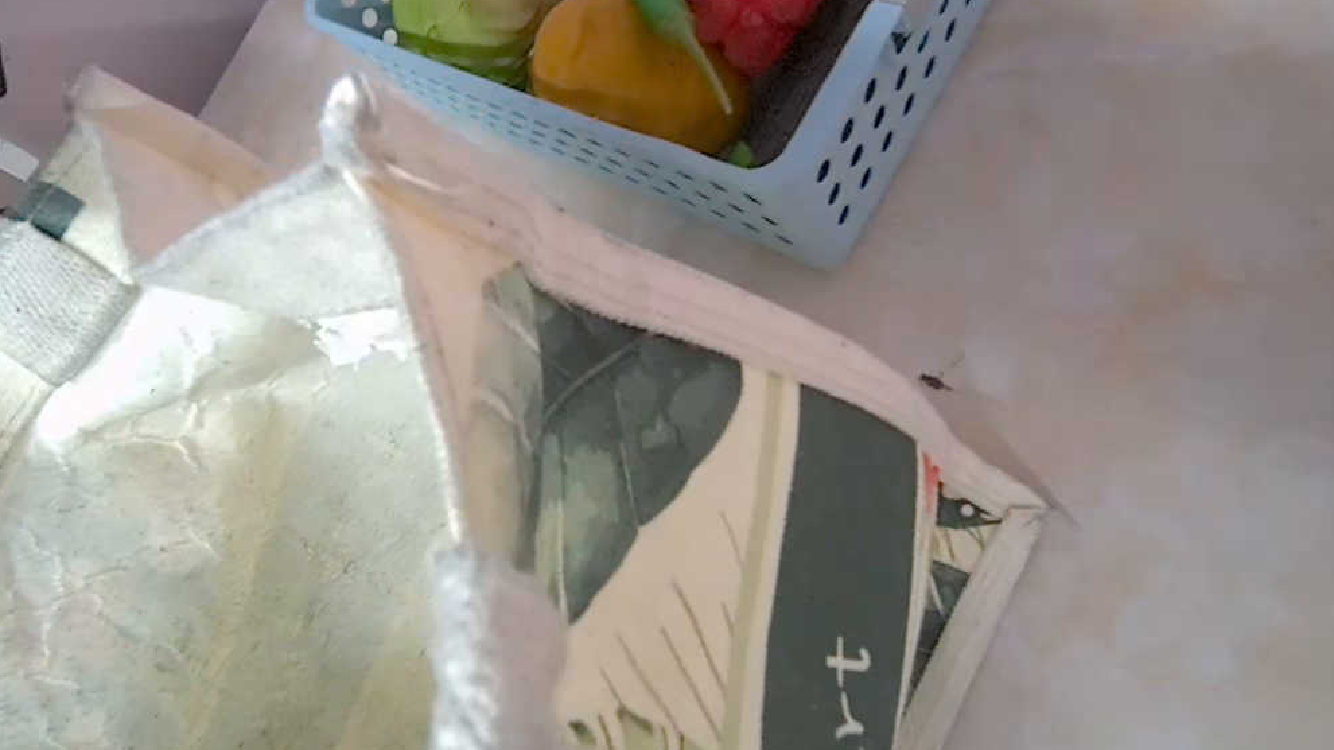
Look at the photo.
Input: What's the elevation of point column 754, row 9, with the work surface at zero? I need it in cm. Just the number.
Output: 6
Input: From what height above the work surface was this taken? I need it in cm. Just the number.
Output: 31
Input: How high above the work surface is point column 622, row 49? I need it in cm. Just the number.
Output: 7
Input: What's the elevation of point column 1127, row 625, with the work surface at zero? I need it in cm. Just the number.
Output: 0
